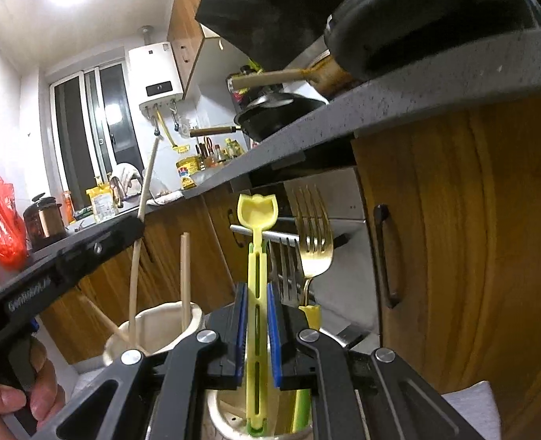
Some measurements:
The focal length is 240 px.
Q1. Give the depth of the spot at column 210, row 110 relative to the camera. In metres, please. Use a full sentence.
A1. From the lens, the spot at column 210, row 110 is about 1.6 m away.

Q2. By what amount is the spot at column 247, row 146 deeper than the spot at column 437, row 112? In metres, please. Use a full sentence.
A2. The front-to-back separation from the spot at column 437, row 112 back to the spot at column 247, row 146 is 1.5 m.

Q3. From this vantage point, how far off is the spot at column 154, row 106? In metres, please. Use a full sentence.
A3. The z-distance from the camera to the spot at column 154, row 106 is 1.5 m.

